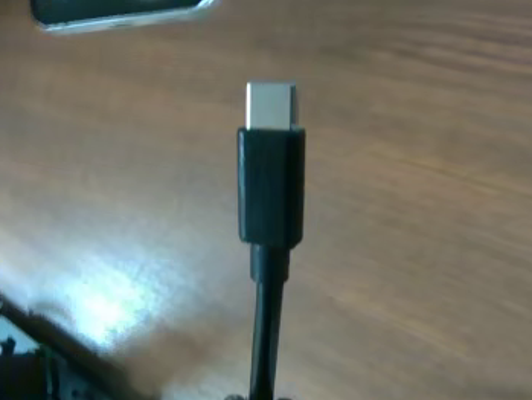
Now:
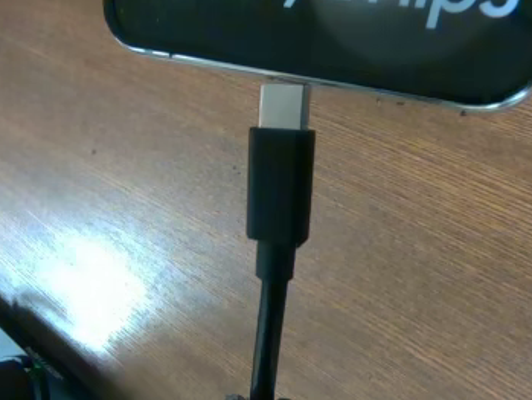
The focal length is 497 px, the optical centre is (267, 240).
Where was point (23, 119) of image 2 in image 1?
[30, 161]
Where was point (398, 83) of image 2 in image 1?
moved
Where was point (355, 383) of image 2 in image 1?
[294, 330]
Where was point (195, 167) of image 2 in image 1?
[163, 178]
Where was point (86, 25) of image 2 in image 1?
[73, 78]
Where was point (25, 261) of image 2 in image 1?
[37, 277]
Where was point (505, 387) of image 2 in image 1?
[403, 313]
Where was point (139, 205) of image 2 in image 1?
[122, 215]
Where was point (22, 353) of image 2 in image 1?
[35, 347]
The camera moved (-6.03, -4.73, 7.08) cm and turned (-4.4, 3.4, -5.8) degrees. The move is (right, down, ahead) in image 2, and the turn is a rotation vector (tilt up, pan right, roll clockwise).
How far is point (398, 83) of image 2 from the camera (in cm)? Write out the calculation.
Same point in image 1: it moved, so can't triangulate
Depth ≈ 6.9 cm
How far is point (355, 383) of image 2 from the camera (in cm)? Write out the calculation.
Same point in image 1: (294, 330)
Lens distortion: small
Without the rotation = (294, 330) rotated by (4.4, -3.4, 5.8) degrees = (257, 292)
Disparity in x = 257 - 355 = -98 px
Pixels from centre = 257 - 267 = -10 px
Depth = (focal length * move right - pixels from centre * move ahead) / disparity = (497 * (-6.03) - (-10) * 7.08) / (-98) = (-2996.91 - (-70.8)) / (-98) = -2926.11 / (-98) = 29.9 cm
